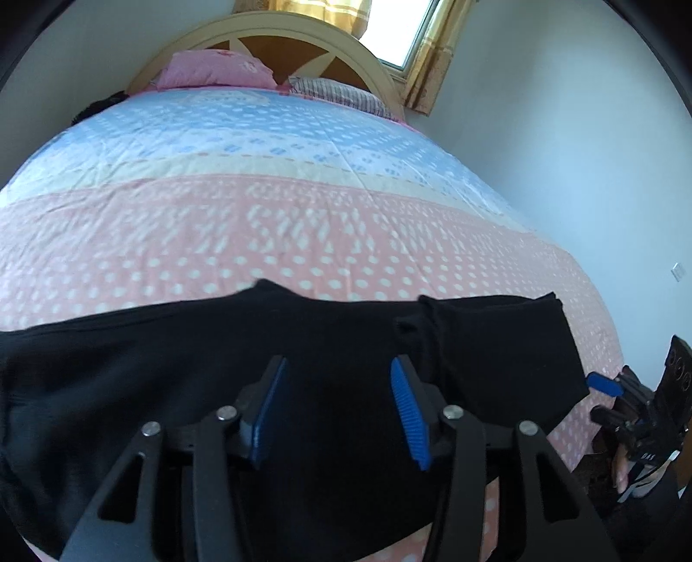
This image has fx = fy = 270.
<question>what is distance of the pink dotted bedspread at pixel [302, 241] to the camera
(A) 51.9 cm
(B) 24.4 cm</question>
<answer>B</answer>
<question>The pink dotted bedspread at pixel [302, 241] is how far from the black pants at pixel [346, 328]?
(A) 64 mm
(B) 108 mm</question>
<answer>B</answer>
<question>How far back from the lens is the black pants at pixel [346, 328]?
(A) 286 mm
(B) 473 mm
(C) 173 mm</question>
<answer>C</answer>
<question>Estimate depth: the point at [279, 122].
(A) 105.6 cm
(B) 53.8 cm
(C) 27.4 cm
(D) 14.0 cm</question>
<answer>B</answer>
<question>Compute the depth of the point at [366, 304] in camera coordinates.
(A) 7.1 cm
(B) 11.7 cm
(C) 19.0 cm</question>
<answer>C</answer>
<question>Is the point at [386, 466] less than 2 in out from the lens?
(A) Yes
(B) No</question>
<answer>B</answer>
